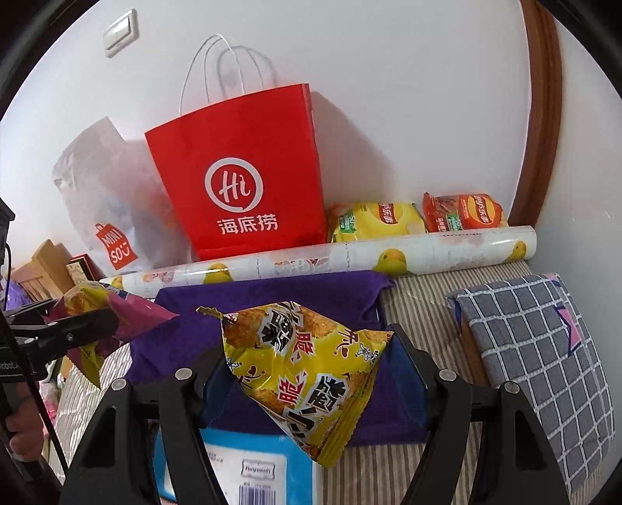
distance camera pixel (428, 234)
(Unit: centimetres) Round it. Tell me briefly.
The distance between the lens and pixel (428, 234) is 32 cm.
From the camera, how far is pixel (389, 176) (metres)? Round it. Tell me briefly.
In this image, the depth of pixel (389, 176) is roughly 0.41 m.
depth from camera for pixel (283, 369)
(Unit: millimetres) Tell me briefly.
From the viewpoint of this photo, pixel (283, 369) is 81 mm away.
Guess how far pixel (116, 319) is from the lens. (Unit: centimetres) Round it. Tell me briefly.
The distance from the camera to pixel (116, 319) is 11 cm.
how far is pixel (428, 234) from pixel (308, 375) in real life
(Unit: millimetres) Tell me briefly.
The estimated distance from pixel (428, 234) to pixel (308, 375) is 301 mm.
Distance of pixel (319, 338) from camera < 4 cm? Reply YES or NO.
NO
